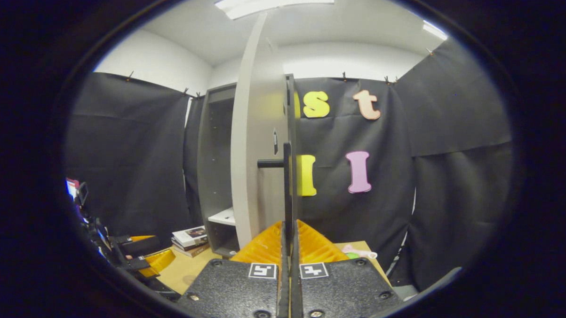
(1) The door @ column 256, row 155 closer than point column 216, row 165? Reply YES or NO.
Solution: YES.
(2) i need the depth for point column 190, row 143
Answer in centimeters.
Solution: 104.1 centimeters.
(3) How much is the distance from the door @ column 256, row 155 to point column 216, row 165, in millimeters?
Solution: 484 millimeters.
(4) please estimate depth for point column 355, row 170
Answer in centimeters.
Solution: 80.0 centimeters.
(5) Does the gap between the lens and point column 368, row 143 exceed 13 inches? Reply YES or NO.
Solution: YES.
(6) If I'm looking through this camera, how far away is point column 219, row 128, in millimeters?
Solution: 576 millimeters.
